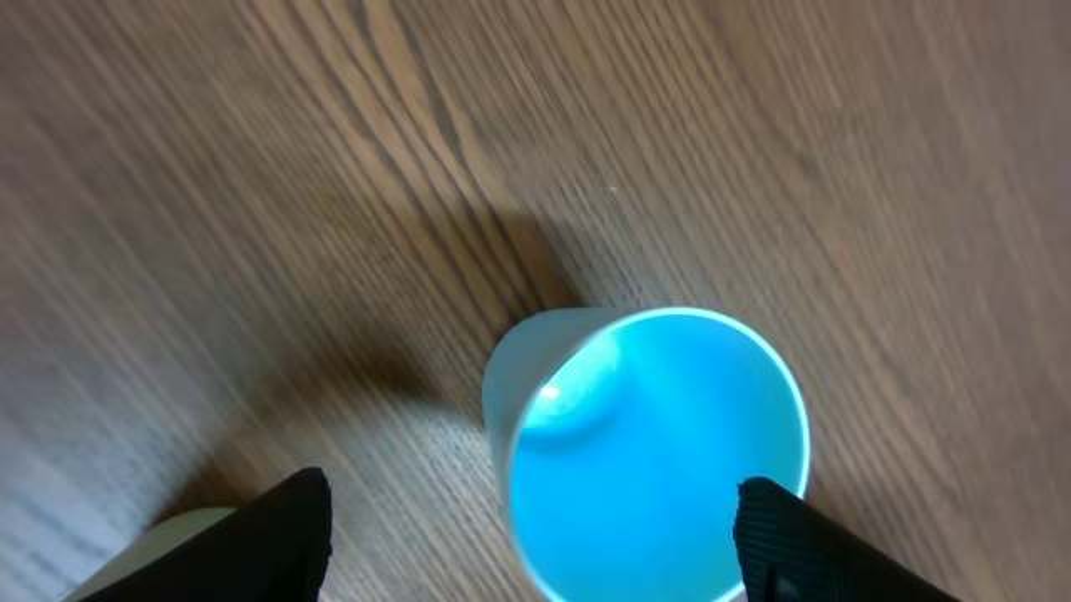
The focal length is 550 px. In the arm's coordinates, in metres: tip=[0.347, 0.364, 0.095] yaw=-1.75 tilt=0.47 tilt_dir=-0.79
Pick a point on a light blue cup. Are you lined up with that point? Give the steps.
Light blue cup: at (645, 412)
Where the gripper would land: (453, 374)
Gap right in the picture ≈ 0.063 m
Gap up in the picture ≈ -0.011 m
Picture right, in the arm's axes = (cos(yaw), sin(yaw)) = (cos(-1.75), sin(-1.75)) = (-0.178, -0.984)
Picture up, in the arm's axes = (-sin(yaw), cos(yaw)) = (0.984, -0.178)
Move = gap right × picture right + gap up × picture up = 0.063 × (-0.178, -0.984) + (-0.011) × (0.984, -0.178) = (-0.022, -0.060) m
Goal = tip + move = (0.347, 0.364) + (-0.022, -0.060) = (0.325, 0.304) m
Distance to move = √((-0.022)² + (-0.060)²) = 0.064 m
Lined up (within 0.02 m)? 0.064 ≥ 0.02, so no
